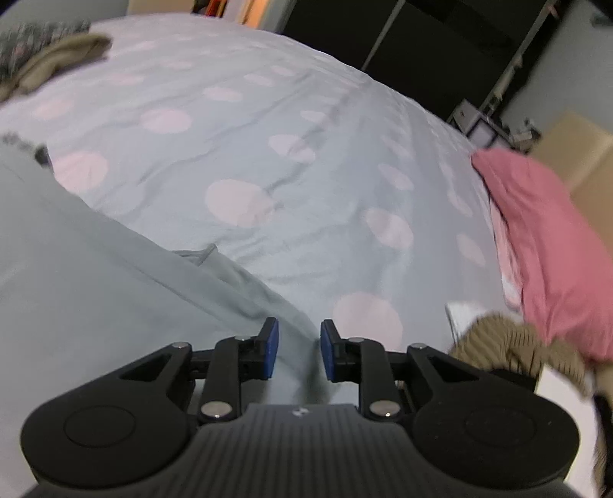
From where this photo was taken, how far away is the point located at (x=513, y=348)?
24.1 cm
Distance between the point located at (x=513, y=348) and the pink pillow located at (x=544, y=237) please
34.3 cm
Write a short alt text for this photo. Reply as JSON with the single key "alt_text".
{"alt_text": "A black gripper in front of a bed with a pale dotted sheet, rumpled grey fabric and a pink pillow."}
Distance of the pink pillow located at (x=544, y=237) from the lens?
42.1 cm
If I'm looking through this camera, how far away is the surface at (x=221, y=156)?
30.9 cm
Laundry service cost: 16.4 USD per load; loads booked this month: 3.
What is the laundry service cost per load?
16.4 USD
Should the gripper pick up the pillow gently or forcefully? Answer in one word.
Gently
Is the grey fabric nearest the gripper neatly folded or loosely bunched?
loosely bunched
